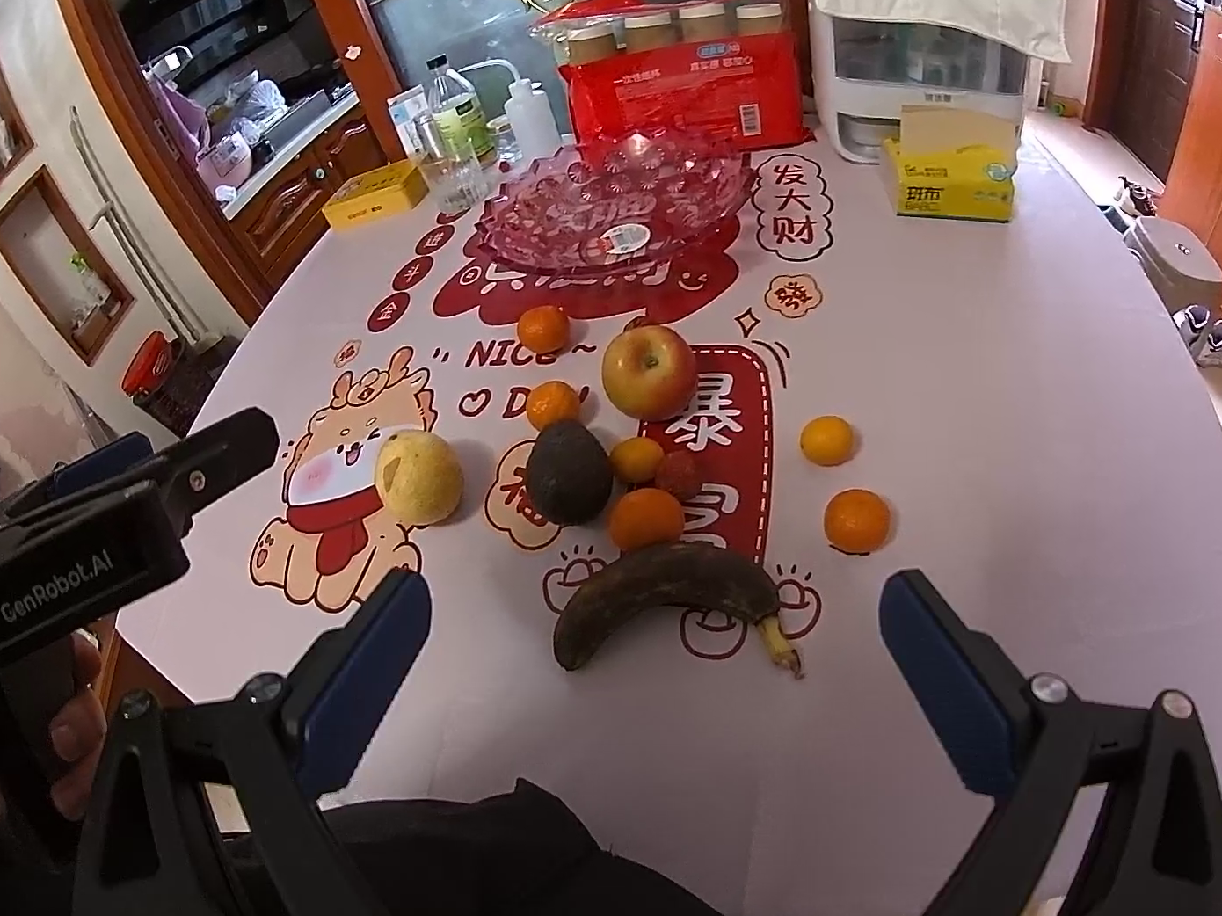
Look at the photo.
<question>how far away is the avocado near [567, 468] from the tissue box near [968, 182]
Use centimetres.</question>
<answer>46.6 cm.</answer>
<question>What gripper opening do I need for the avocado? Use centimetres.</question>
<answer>5.7 cm.</answer>
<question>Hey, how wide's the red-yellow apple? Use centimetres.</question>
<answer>6.4 cm.</answer>
